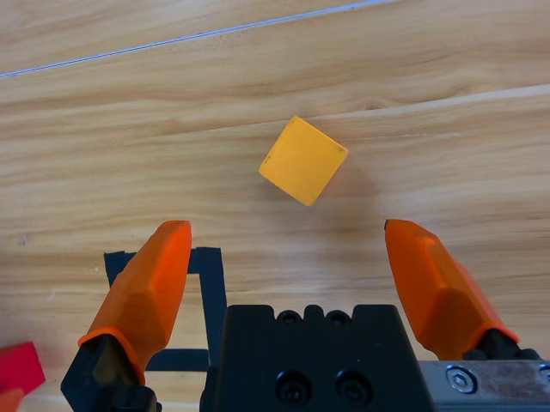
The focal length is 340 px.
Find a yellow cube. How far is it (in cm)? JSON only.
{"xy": [304, 158], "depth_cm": 19.8}
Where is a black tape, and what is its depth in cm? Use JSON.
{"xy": [204, 259], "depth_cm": 25.9}
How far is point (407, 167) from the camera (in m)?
0.223
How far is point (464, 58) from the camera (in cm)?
20.8
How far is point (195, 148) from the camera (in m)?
0.250
